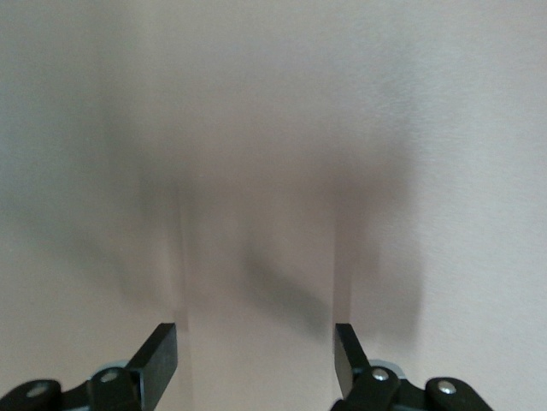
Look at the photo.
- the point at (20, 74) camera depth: 6 inches
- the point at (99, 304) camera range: 7 inches
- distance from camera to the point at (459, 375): 6 inches
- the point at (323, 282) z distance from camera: 6 inches
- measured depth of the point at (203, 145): 6 inches
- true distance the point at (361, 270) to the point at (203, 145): 3 inches
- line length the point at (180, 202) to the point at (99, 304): 3 inches
